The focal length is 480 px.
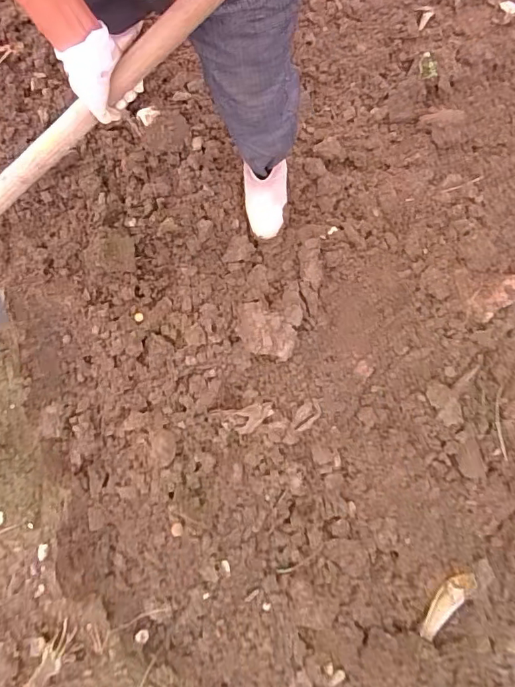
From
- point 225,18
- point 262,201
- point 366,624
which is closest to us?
point 225,18

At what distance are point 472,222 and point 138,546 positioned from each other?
0.987 m

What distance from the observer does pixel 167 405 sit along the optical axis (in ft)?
3.649

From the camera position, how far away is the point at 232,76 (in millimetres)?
595

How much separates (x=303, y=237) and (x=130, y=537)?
72.0 cm

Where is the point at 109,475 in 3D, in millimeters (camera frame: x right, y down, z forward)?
(-327, 260, 1141)

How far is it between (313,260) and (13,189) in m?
0.685

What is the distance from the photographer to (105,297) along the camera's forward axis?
3.717ft

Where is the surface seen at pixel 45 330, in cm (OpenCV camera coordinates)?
(-48.8, -3.6, 109.9)

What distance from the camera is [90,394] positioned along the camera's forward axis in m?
1.135

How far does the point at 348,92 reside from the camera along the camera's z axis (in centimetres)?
113.0

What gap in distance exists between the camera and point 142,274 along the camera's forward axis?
1134mm

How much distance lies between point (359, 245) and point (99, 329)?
0.622 meters

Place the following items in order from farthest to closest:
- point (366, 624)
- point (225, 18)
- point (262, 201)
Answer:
point (366, 624), point (262, 201), point (225, 18)

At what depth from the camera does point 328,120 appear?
3.730 ft

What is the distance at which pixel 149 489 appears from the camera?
1107 millimetres

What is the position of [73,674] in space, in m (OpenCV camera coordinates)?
(-0.369, 0.601, 1.135)

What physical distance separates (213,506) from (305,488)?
0.196 metres

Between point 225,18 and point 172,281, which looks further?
point 172,281

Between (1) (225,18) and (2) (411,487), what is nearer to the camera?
(1) (225,18)

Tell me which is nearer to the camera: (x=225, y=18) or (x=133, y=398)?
(x=225, y=18)

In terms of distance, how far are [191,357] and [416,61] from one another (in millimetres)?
902

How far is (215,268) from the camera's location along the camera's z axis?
1157 mm
